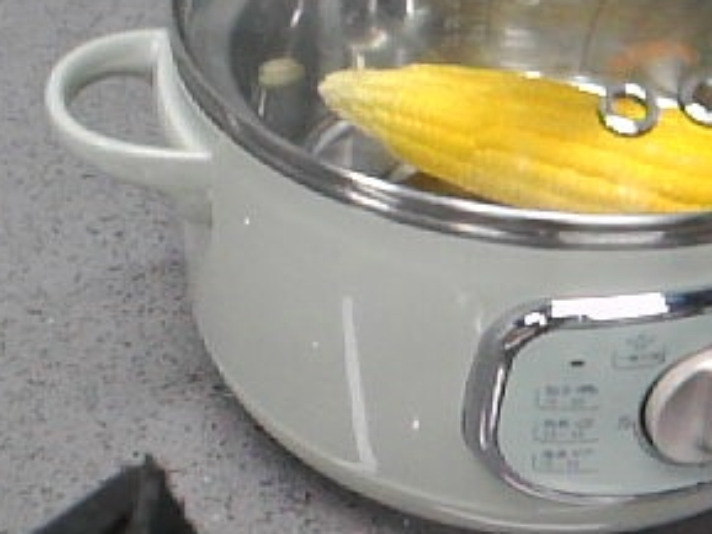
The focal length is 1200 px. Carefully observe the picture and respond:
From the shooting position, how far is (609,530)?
35.5 cm

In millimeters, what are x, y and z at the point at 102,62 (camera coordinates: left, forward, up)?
(75, 378, 61)

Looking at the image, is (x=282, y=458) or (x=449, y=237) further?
(x=282, y=458)

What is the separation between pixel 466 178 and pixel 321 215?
11.6cm

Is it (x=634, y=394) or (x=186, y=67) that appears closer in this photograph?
(x=634, y=394)

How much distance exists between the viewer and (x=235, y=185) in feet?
1.084

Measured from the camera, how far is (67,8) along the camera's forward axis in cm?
65.0

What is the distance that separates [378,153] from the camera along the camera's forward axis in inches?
16.92

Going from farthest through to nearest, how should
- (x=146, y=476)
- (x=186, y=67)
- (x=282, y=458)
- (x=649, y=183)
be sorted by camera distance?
(x=282, y=458)
(x=649, y=183)
(x=186, y=67)
(x=146, y=476)

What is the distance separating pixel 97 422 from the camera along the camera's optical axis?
427 millimetres

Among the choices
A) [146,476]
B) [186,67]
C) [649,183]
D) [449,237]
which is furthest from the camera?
[649,183]

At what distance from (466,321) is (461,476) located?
5.7cm

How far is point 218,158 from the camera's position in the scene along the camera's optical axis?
0.333 meters

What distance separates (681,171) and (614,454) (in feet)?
0.346

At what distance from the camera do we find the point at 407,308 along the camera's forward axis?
1.012ft

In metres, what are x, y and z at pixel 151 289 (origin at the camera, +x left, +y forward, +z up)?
(0.077, 0.480, -0.009)

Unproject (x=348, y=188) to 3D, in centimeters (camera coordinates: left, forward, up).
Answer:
(0.2, 30.0, 1.9)

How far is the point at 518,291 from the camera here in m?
0.295

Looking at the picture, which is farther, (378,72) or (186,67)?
(378,72)

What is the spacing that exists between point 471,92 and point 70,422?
177mm

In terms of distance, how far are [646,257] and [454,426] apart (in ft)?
0.243

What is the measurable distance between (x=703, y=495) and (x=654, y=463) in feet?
0.115

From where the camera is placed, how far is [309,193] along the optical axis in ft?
1.009
